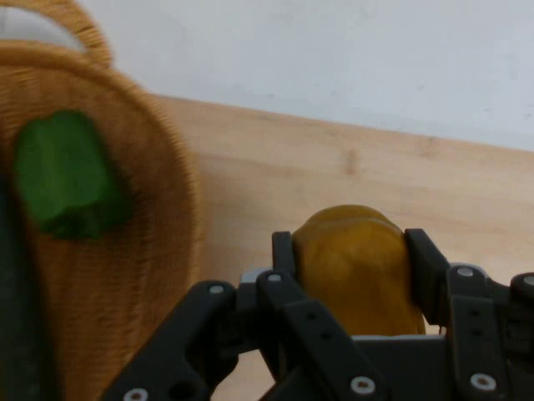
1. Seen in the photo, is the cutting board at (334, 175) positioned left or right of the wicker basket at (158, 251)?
right
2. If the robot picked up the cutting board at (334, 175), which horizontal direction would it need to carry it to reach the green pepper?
left
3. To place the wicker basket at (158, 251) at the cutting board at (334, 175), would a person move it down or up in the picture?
up
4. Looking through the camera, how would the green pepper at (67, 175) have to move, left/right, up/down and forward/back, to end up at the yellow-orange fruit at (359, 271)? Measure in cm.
right by 16.4, down by 4.0 and back by 16.8
